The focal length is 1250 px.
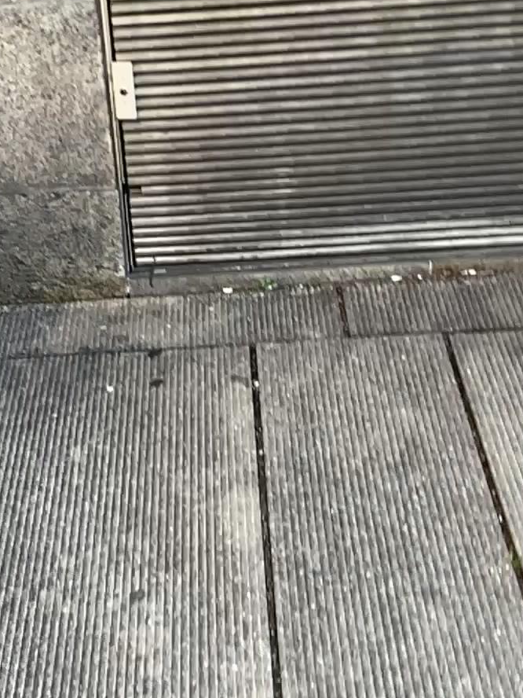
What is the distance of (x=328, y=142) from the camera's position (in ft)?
8.56

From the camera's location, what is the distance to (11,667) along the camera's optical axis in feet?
6.23

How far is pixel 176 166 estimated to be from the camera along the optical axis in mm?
2629

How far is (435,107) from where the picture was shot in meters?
2.57

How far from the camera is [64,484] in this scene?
228cm

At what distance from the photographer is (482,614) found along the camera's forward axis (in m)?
1.98

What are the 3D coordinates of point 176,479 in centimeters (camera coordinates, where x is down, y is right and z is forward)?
(24, -16, 229)

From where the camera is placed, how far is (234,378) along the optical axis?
8.36ft

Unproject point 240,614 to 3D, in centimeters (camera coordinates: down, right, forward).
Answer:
(42, -3, 199)

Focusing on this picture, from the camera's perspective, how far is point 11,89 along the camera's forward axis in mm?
2513

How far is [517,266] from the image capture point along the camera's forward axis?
278 centimetres

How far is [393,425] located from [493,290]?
513 mm

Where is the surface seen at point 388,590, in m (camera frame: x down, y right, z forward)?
(0.39, 0.20, 2.03)
